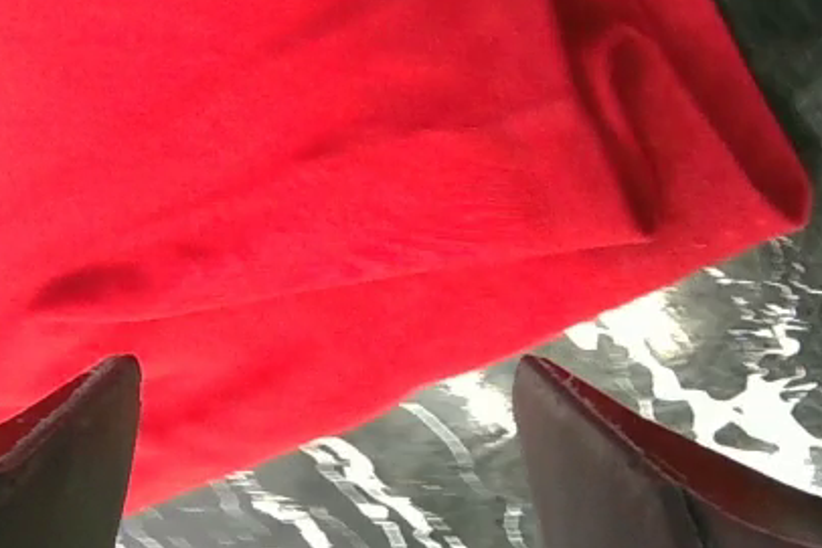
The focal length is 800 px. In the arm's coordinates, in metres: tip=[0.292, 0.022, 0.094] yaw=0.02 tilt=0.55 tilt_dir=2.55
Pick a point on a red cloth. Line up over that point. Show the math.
Red cloth: pixel (300, 89)
Spot straight below the gripper: (456, 207)
Gap right in the picture ≈ -0.048 m
Gap up in the picture ≈ 0.023 m
Picture right, in the arm's axes = (cos(yaw), sin(yaw)) = (cos(0.02), sin(0.02)) = (1.000, 0.020)
Picture up, in the arm's axes = (-sin(yaw), cos(yaw)) = (-0.020, 1.000)
Move = gap right * picture right + gap up * picture up = -0.048 * (1.000, 0.020) + 0.023 * (-0.020, 1.000) = (-0.048, 0.022) m
Goal = tip + move = (0.292, 0.022) + (-0.048, 0.022) = (0.244, 0.044) m
Length of the move = sqrt((-0.048)^2 + 0.022^2) = 0.053 m
Lined up before moving (within 0.02 m)? 0.053 >= 0.02, so no
